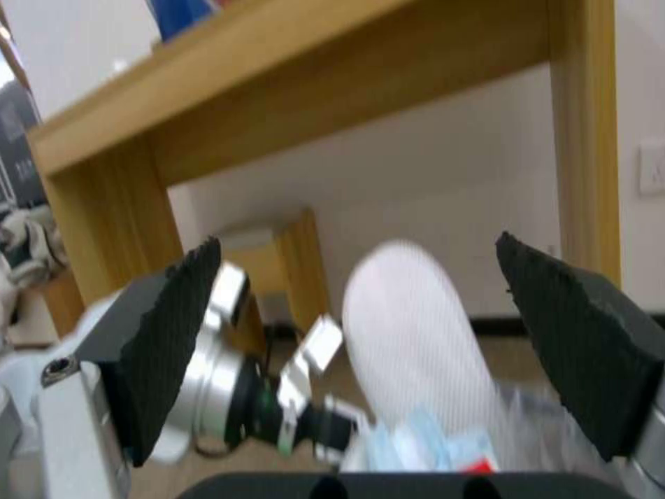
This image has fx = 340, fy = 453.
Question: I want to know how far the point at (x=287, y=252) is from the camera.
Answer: 105.4 centimetres

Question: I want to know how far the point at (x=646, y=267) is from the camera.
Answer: 86.2 centimetres

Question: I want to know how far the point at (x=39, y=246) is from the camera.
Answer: 119.7 centimetres

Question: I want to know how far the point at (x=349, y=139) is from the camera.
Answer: 112.6 centimetres

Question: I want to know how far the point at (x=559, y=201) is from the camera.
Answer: 79.2 centimetres

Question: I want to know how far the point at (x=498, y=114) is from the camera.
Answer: 92.0 centimetres

